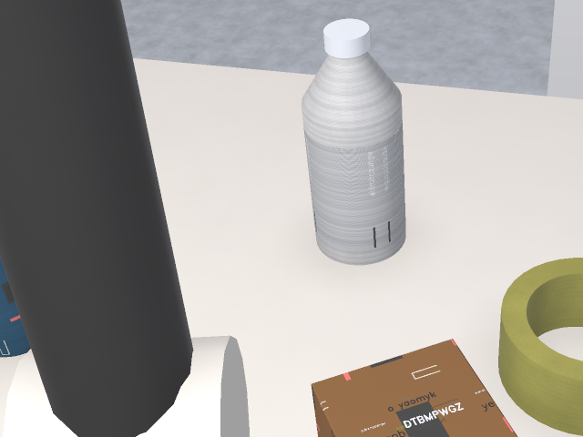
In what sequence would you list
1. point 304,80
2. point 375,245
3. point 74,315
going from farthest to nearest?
point 304,80 → point 375,245 → point 74,315

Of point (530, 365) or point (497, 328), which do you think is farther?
point (497, 328)

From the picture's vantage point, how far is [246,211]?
0.750m

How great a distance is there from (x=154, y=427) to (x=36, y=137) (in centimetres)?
14.7

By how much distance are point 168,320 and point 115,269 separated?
43 millimetres

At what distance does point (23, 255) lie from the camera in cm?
34.7

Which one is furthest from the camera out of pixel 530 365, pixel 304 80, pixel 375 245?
pixel 304 80

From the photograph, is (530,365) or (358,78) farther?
(358,78)

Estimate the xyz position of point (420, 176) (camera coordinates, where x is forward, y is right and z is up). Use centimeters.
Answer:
(76.4, 10.7, 3.5)

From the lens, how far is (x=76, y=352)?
0.370 m

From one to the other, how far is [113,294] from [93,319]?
1.3 centimetres

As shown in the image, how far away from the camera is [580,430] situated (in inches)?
21.42

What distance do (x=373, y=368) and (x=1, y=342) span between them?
333 millimetres

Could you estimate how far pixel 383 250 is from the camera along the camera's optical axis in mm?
680

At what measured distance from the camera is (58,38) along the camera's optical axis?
0.303m

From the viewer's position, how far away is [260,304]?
66.3cm

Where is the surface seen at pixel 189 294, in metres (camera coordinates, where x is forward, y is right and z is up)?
(0.679, -0.075, -0.056)

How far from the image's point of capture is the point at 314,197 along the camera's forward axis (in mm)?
671

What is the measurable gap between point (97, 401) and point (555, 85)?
1677mm

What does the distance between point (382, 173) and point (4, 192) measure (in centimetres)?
34.9

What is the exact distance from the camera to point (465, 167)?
76.6 cm

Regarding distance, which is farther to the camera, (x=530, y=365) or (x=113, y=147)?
(x=530, y=365)

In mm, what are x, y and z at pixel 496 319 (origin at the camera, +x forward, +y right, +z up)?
(628, 140, -69)
